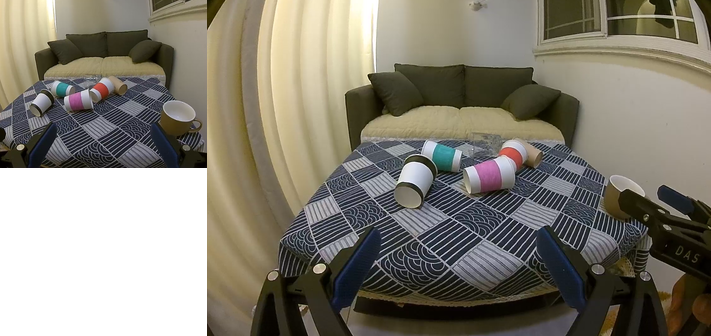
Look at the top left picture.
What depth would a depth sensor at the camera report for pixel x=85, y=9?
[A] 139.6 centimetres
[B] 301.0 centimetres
[A]

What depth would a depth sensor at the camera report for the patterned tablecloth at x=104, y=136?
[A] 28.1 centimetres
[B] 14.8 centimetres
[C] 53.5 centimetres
[A]

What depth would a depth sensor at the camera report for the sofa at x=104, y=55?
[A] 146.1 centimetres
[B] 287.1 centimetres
[A]

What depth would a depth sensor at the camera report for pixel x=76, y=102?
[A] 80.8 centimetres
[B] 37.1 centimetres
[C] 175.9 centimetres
[B]

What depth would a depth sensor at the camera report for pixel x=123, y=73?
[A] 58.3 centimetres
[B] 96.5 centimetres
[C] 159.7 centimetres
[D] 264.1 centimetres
[B]

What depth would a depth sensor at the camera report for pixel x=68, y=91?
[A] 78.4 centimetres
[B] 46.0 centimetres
[B]

